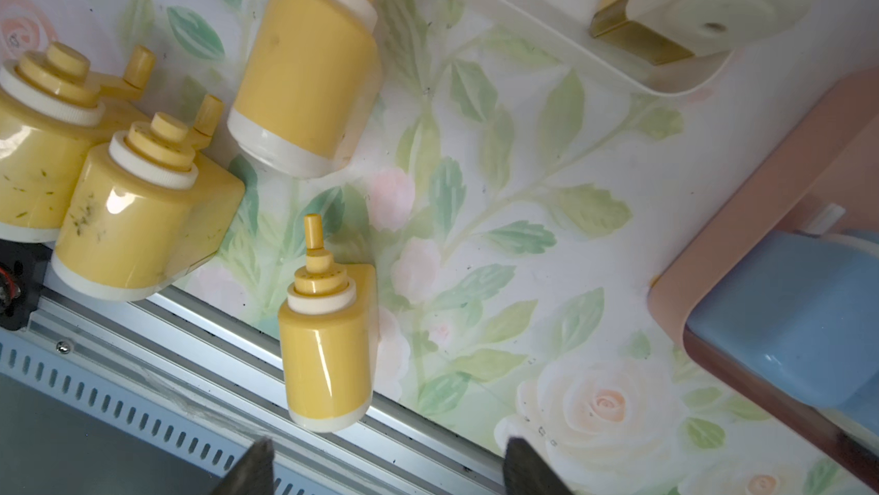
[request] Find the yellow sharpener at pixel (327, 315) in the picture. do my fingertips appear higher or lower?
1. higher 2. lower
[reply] 2
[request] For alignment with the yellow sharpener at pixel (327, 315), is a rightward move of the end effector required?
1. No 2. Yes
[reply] 1
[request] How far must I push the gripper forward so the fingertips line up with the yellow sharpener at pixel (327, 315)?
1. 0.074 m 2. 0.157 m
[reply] 1
